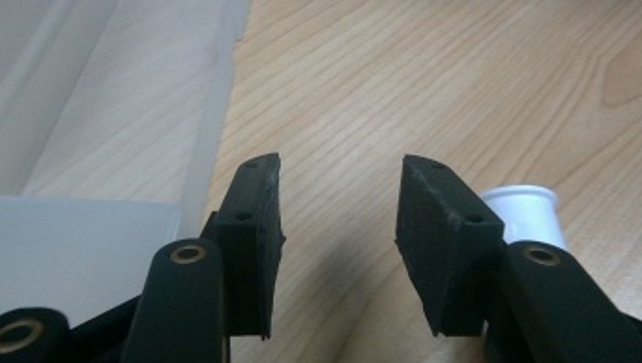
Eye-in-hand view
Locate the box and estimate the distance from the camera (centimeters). (47,120), 15.8 centimetres
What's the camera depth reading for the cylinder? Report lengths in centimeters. 10.8 centimetres
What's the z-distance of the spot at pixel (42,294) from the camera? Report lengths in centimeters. 12.2 centimetres
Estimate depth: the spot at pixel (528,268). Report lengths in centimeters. 6.8 centimetres
